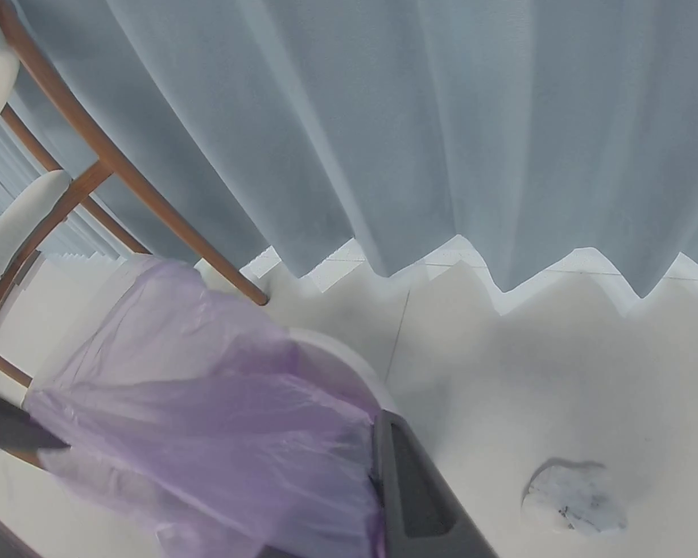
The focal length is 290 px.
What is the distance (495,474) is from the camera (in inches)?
11.39

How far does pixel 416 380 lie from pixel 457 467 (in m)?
0.133

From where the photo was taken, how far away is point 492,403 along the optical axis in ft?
1.119

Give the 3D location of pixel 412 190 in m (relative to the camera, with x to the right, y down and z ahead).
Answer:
(0.078, -0.110, 0.349)

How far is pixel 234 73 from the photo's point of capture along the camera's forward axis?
0.990 ft

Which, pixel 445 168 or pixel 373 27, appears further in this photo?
pixel 445 168

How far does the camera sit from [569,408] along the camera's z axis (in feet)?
0.955

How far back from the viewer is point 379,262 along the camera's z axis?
430 mm

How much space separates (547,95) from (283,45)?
0.772ft

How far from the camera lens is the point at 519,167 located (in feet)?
0.857

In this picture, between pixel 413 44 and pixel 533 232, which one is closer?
pixel 413 44

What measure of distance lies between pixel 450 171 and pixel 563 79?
0.174 m

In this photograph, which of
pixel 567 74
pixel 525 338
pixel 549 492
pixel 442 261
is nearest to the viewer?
pixel 567 74

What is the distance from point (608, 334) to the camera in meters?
0.313

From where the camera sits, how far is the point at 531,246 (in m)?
0.330

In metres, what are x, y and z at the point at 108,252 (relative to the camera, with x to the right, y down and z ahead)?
(-0.923, -0.097, 0.950)

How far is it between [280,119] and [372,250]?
0.221 metres

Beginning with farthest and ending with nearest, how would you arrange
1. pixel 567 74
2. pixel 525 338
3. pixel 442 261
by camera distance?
pixel 442 261, pixel 525 338, pixel 567 74

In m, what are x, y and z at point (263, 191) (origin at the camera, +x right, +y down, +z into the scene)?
(-0.127, -0.128, 0.418)

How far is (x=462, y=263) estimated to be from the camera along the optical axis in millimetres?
483

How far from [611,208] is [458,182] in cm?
20.0

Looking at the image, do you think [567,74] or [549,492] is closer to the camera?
[567,74]

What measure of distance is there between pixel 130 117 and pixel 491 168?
51.2 centimetres
